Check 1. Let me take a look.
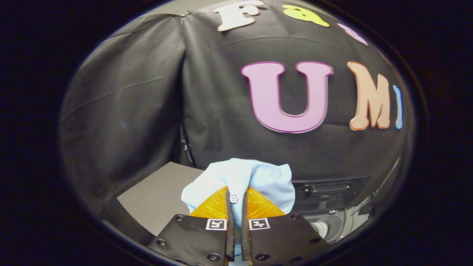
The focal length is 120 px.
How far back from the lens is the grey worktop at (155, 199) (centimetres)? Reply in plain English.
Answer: Relative to the camera, the grey worktop at (155, 199) sits at a depth of 24.1 centimeters.
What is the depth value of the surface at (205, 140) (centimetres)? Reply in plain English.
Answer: The distance between the lens and the surface at (205, 140) is 58.3 centimeters.
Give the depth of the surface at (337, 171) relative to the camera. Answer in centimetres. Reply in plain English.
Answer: In camera coordinates, the surface at (337, 171) has a depth of 42.2 centimeters.
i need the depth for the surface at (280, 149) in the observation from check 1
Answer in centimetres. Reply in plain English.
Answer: The camera depth at the surface at (280, 149) in the observation from check 1 is 48.7 centimeters.
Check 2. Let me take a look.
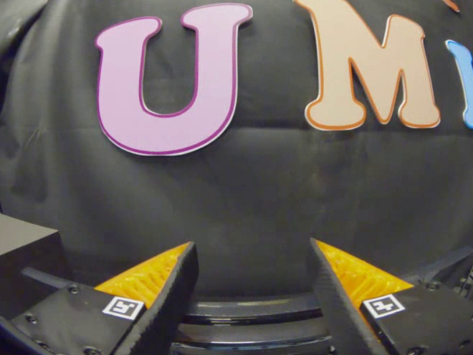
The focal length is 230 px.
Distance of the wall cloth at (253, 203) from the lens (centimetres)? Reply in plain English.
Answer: The wall cloth at (253, 203) has a depth from the camera of 34.4 centimeters.
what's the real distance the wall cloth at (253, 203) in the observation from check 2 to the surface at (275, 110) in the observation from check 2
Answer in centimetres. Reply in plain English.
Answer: Between the wall cloth at (253, 203) in the observation from check 2 and the surface at (275, 110) in the observation from check 2, the distance is 15.8 centimeters.
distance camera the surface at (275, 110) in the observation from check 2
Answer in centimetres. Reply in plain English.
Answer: By my estimate, the surface at (275, 110) in the observation from check 2 is 31.7 centimeters from the camera.
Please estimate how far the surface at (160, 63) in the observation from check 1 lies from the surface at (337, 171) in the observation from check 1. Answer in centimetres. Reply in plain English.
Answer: The real-world distance between the surface at (160, 63) in the observation from check 1 and the surface at (337, 171) in the observation from check 1 is approximately 98.9 centimeters.
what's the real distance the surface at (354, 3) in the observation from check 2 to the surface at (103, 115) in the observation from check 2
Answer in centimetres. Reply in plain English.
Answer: The Euclidean distance from the surface at (354, 3) in the observation from check 2 to the surface at (103, 115) in the observation from check 2 measures 52.1 centimeters.
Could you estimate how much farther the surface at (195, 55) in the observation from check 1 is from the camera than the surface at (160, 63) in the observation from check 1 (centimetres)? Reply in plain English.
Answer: With the surface at (160, 63) in the observation from check 1 set to zero depth, the surface at (195, 55) in the observation from check 1 sits at 7.1 centimeters.
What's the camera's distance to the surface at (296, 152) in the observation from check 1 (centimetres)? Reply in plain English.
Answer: From the lens, the surface at (296, 152) in the observation from check 1 is about 46.7 centimeters away.
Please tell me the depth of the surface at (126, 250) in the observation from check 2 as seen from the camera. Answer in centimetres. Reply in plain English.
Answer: The surface at (126, 250) in the observation from check 2 lies at roughly 34.6 centimeters from the camera.
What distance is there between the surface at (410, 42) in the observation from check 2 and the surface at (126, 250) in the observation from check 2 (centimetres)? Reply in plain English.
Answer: Between the surface at (410, 42) in the observation from check 2 and the surface at (126, 250) in the observation from check 2, the distance is 71.2 centimeters.
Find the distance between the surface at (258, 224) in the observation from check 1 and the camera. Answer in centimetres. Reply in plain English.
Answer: The distance from the camera to the surface at (258, 224) in the observation from check 1 is 6.0 centimeters.
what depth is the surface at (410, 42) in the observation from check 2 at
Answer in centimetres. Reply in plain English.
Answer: The range from the camera to the surface at (410, 42) in the observation from check 2 is 30.5 centimeters.
